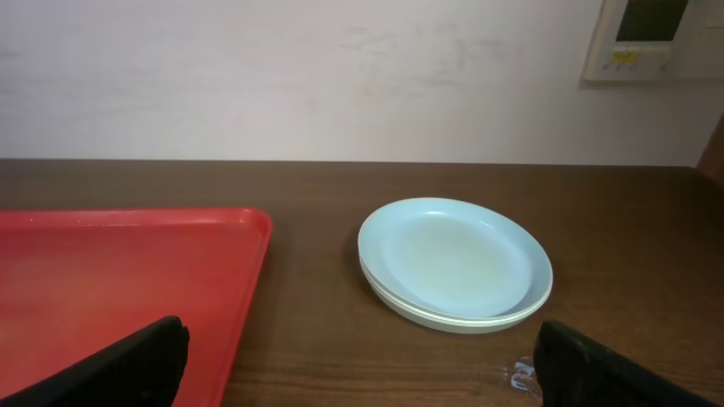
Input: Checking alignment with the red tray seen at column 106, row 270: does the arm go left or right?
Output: Aligning the TCP with the red tray seen at column 106, row 270 requires a shift to the left.
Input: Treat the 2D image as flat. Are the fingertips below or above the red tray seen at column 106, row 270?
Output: The fingertips appear below the red tray seen at column 106, row 270 in the 2D image.
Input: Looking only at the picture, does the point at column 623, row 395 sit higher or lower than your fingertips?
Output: The point at column 623, row 395 is lower in the picture.
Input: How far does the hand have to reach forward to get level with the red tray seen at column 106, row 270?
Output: Only counting the approach direction, the red tray seen at column 106, row 270 is forward of the fingertip plane by 0.237 meters.
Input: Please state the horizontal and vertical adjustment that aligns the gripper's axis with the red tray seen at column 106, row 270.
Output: The in-plane displacement from the gripper axis to the red tray seen at column 106, row 270 amounts to 0.261 meters to the left and 0.148 meters down.
